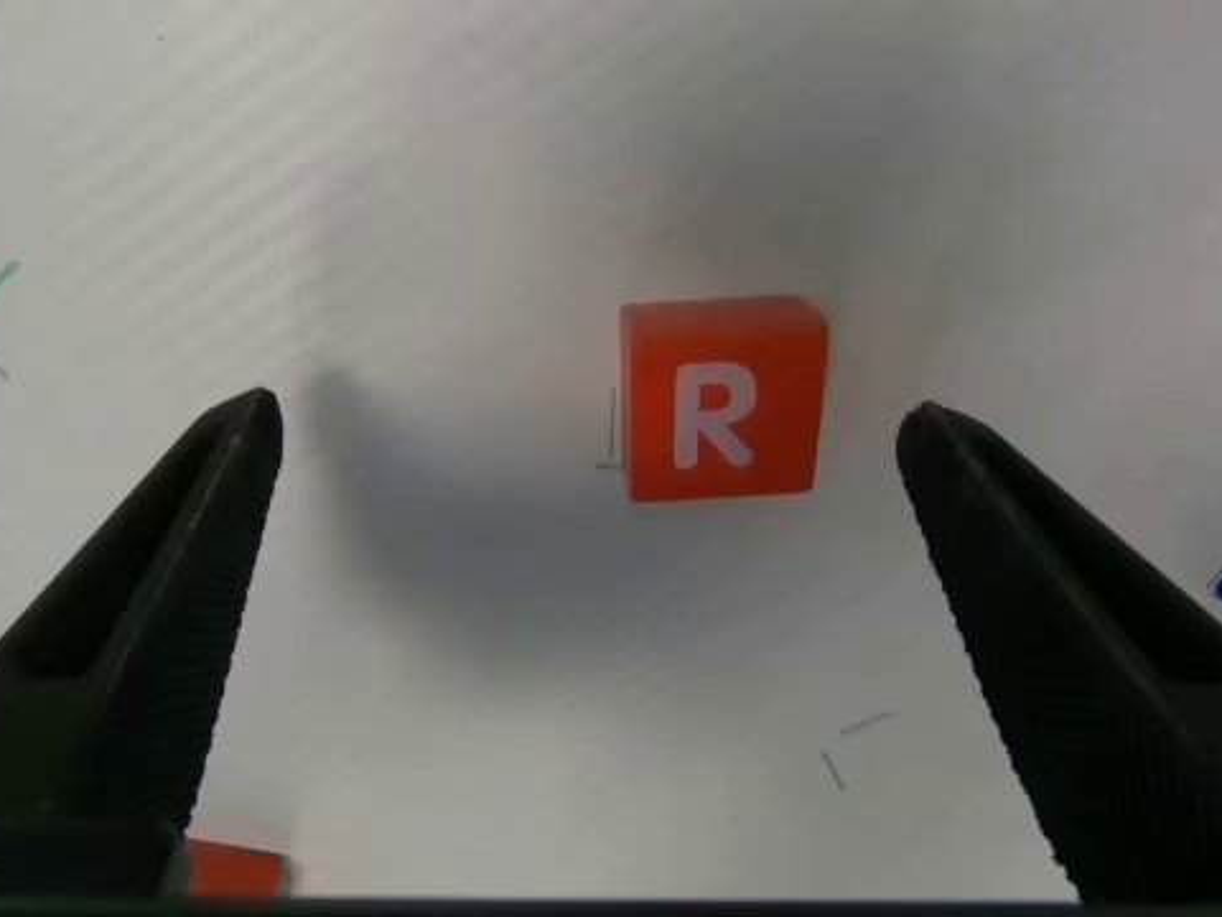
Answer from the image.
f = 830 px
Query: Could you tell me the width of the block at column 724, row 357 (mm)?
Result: 30mm.
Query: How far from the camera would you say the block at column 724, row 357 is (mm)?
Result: 120mm.
